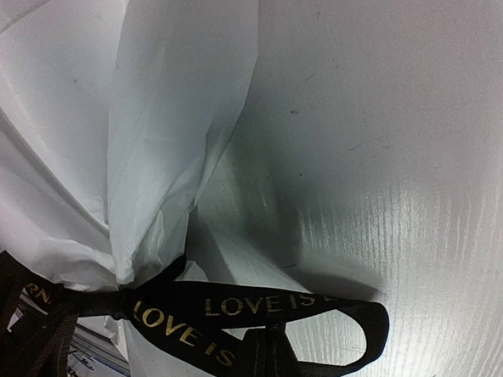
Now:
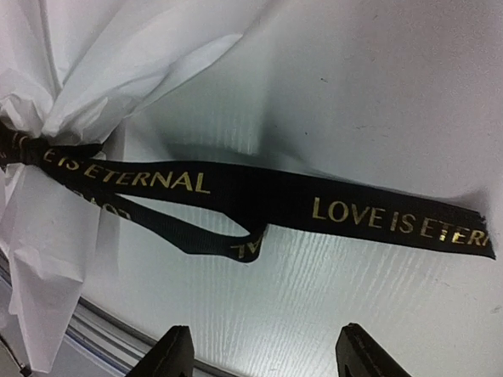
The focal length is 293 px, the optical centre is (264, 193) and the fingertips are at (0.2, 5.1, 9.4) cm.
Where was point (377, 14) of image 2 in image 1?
[318, 9]
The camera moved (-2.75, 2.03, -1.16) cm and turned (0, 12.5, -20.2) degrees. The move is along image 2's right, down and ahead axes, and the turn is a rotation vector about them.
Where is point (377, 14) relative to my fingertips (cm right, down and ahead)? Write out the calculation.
Same point in image 1: (318, 9)
Lens distortion: too large to triangulate
Depth by eye ≈ 10.1 cm
Right of the camera ≈ 4.8 cm
Down from the camera ≈ -7.5 cm
Offset = (right, down, depth) - fingertips = (4.8, -7.5, 10.1) - (0.2, 5.1, 9.4) = (4.6, -12.6, 0.7) cm
If I closed now, would that point be between the fingertips? no
